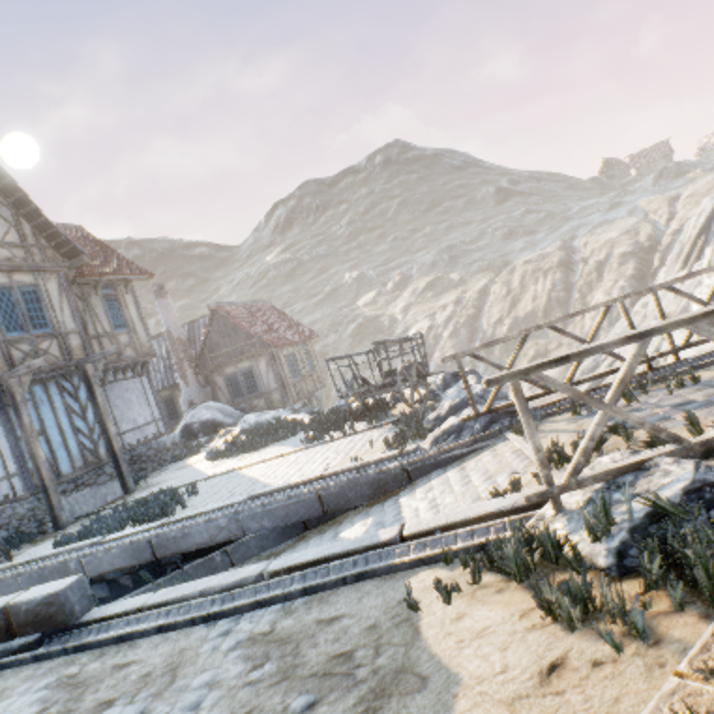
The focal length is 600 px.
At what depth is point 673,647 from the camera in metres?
3.15

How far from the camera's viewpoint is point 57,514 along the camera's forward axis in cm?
1456

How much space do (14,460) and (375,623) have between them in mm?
13455

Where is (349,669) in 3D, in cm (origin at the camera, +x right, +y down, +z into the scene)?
(-6, 206, 396)

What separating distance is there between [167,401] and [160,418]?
9866 mm

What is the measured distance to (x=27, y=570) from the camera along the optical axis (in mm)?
10595

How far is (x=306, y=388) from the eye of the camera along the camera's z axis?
32.3m

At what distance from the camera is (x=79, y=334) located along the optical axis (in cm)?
1753

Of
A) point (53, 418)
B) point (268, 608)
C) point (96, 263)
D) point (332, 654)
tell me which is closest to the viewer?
point (332, 654)

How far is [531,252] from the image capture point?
242 ft

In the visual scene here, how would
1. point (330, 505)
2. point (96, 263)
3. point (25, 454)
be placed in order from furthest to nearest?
point (96, 263) > point (25, 454) > point (330, 505)

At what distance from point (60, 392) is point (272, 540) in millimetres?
9988

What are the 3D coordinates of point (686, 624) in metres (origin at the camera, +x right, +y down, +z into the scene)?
(1.76, 1.44, 3.30)

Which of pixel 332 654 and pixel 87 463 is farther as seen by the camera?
pixel 87 463

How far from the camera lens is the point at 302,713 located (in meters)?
3.65

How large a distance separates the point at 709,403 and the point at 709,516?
302 centimetres

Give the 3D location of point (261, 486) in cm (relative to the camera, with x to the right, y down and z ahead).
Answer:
(-184, 246, 1133)

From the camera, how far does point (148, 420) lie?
71.6 ft

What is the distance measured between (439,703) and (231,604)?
280 centimetres

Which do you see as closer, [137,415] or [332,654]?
[332,654]

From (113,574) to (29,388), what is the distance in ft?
24.0

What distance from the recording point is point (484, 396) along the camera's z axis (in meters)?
10.8

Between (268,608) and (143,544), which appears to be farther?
(143,544)
